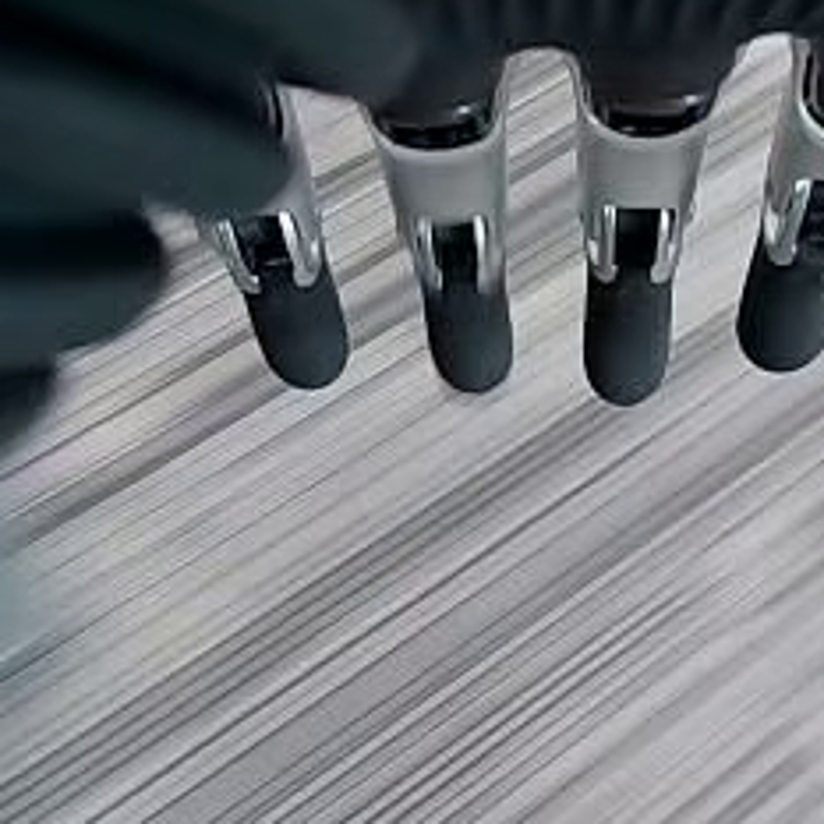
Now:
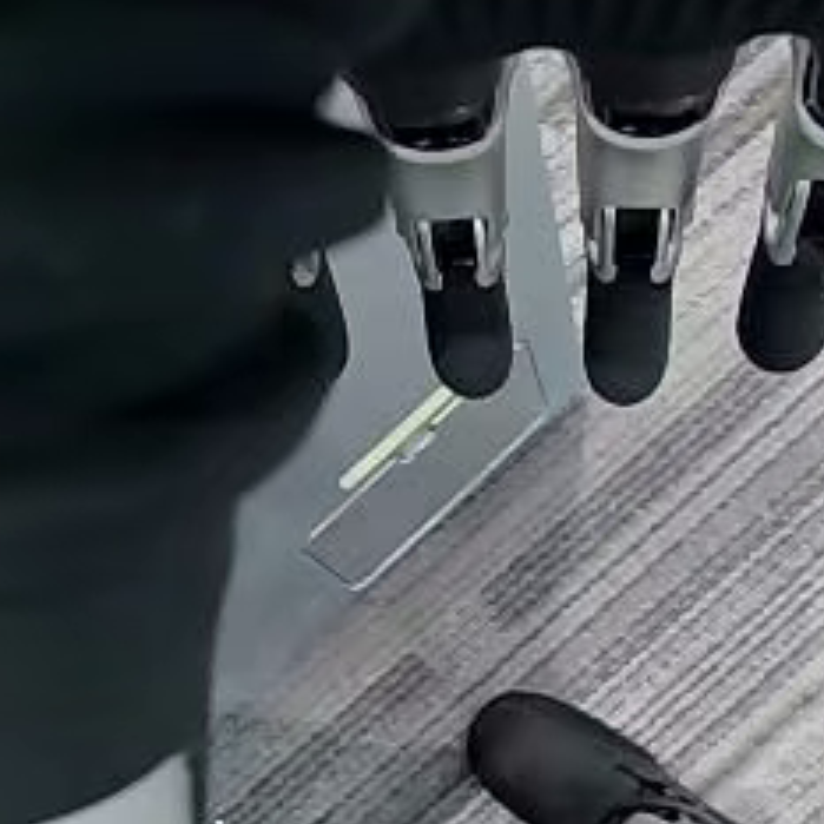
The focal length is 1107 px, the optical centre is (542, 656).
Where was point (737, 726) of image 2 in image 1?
out of view
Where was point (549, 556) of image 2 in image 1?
[1, 813]
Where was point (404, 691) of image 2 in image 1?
out of view
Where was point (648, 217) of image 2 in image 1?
on the gripper
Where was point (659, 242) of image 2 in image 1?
on the gripper
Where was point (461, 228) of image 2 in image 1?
on the gripper
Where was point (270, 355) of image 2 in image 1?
on the gripper
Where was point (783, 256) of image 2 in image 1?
on the gripper
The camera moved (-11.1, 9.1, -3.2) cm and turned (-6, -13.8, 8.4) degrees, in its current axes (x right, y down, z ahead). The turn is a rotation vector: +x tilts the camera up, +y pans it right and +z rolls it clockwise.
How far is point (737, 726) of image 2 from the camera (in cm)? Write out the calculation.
Same point in image 1: out of view, so can't triangulate
Estimated depth ~ 55.8 cm
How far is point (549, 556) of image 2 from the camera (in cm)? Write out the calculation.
Same point in image 1: (1, 813)
Lens distortion: small
Without the rotation = (1, 813) rotated by (6, 13.8, -8.4) degrees = (323, 740)
Shift in x = 323 - 549 = -226 px
Pixels from centre = 323 - 542 = -219 px
Depth = (focal length * move right - pixels from centre * move ahead) / shift = (1107 * (-11.1) - (-219) * (-3.2)) / (-226) = (-12287.7 - 700.8) / (-226) = -12988.5 / (-226) = 57.5 cm
